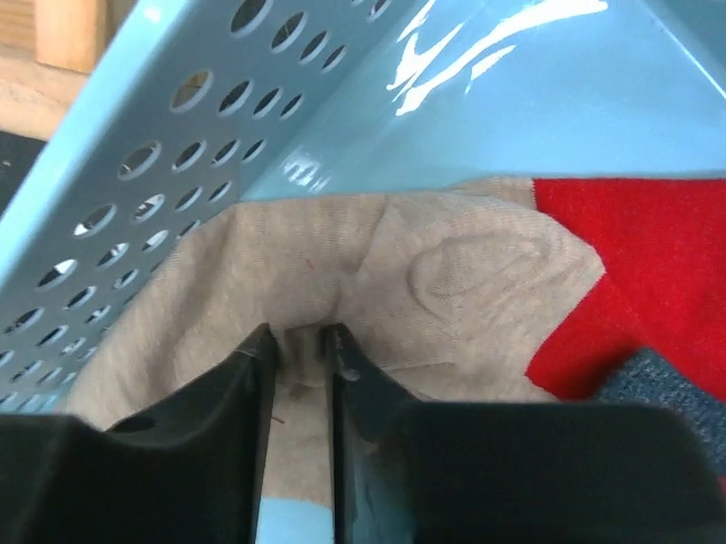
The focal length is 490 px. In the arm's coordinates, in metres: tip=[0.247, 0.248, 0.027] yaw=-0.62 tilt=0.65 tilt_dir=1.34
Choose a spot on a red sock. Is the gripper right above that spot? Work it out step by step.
Red sock: at (682, 283)
Spot straight below the gripper: (298, 335)
Error right in the picture: about 0.103 m
Error up in the picture: about 0.021 m
Picture right, in the arm's axes = (cos(yaw), sin(yaw)) = (cos(-0.62), sin(-0.62)) = (0.814, -0.581)
Picture up, in the arm's axes = (-sin(yaw), cos(yaw)) = (0.581, 0.814)
Move = error right * picture right + error up * picture up = 0.103 * (0.814, -0.581) + 0.021 * (0.581, 0.814) = (0.096, -0.043) m
Target = tip + move = (0.247, 0.248) + (0.096, -0.043) = (0.343, 0.205) m
Length of the move = sqrt(0.096^2 + (-0.043)^2) = 0.105 m
Lined up (within 0.02 m)? 0.105 >= 0.02, so no
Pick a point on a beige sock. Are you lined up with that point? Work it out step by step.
Beige sock: at (455, 295)
Spot straight below the gripper: (298, 335)
Error right in the picture: about 0.046 m
Error up in the picture: about 0.015 m
Picture right, in the arm's axes = (cos(yaw), sin(yaw)) = (cos(-0.62), sin(-0.62)) = (0.814, -0.581)
Picture up, in the arm's axes = (-sin(yaw), cos(yaw)) = (0.581, 0.814)
Move = error right * picture right + error up * picture up = 0.046 * (0.814, -0.581) + 0.015 * (0.581, 0.814) = (0.046, -0.015) m
Target = tip + move = (0.247, 0.248) + (0.046, -0.015) = (0.293, 0.233) m
Length of the move = sqrt(0.046^2 + (-0.015)^2) = 0.048 m
Lined up (within 0.02 m)? 0.048 >= 0.02, so no
